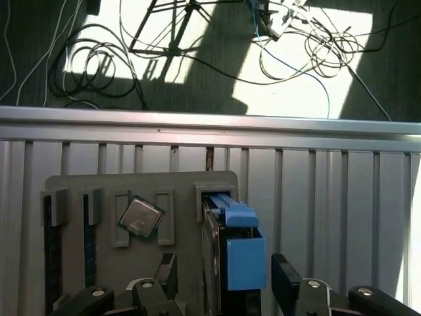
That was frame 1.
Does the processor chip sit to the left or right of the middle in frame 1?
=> Left
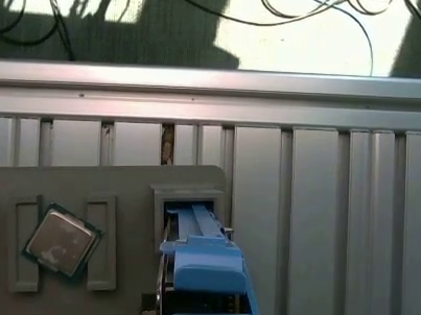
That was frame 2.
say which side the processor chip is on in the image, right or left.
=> Left
